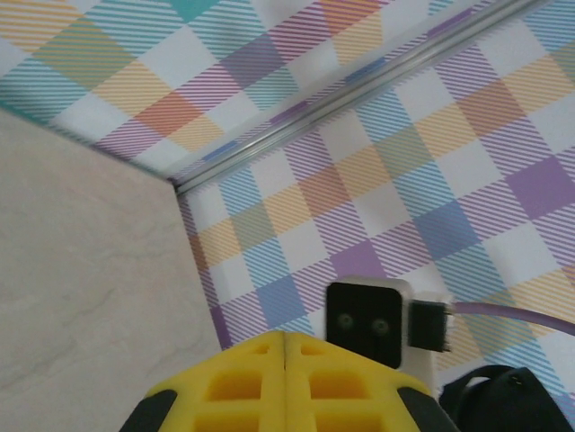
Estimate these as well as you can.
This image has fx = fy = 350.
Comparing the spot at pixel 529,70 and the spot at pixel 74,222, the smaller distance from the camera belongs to the spot at pixel 74,222.
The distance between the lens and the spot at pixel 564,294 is 57.5 centimeters.
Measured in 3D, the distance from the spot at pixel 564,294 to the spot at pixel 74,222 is 76.7 centimeters.
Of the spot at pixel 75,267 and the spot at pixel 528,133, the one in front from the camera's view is the spot at pixel 75,267.
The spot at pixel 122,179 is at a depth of 62.8 centimeters.
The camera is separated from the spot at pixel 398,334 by 16.9 centimeters.
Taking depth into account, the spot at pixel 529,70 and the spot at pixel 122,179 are 77.9 centimeters apart.
